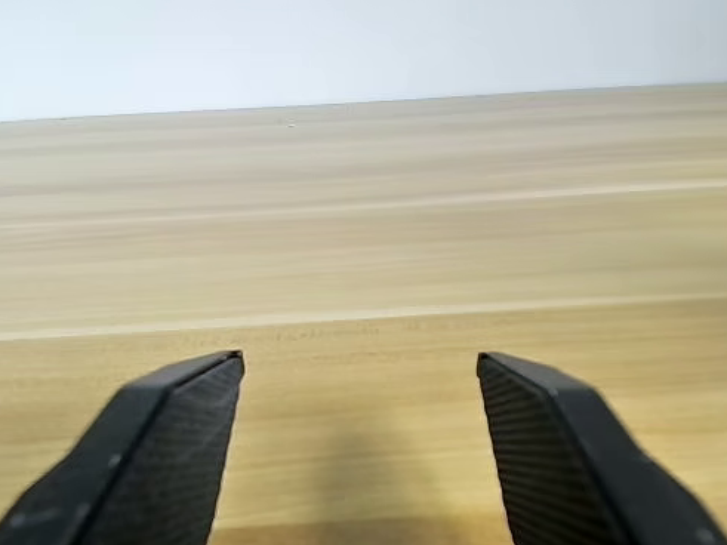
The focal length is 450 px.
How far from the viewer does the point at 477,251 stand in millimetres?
245

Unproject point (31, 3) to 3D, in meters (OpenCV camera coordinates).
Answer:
(-0.335, -0.270, 0.464)

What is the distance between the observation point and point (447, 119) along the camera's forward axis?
47.3cm

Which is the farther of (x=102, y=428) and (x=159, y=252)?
(x=159, y=252)

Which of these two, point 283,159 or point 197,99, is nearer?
point 283,159

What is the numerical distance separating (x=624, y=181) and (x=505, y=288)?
6.79 inches

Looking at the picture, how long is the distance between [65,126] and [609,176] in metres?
0.53

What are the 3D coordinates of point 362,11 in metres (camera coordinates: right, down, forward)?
(-0.002, -0.270, 0.493)

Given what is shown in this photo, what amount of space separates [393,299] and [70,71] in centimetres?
49.8

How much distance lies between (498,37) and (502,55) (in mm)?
19

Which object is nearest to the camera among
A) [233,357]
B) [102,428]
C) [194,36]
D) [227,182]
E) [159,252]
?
[102,428]

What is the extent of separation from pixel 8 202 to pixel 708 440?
43.0 cm

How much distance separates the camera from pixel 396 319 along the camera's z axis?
19.2 cm

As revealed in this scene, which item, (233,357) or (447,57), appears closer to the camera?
(233,357)

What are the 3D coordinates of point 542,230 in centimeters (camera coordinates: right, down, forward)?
(10.3, -2.4, 26.4)

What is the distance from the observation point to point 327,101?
528 mm

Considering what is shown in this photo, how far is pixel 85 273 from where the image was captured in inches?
9.37

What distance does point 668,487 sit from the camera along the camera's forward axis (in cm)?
5.5

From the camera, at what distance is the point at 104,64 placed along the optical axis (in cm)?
49.6

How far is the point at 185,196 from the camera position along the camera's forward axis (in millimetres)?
321

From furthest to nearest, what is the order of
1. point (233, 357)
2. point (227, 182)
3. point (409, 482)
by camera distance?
1. point (227, 182)
2. point (409, 482)
3. point (233, 357)

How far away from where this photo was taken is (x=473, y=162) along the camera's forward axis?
0.37m

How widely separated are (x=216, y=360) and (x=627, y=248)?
0.752ft
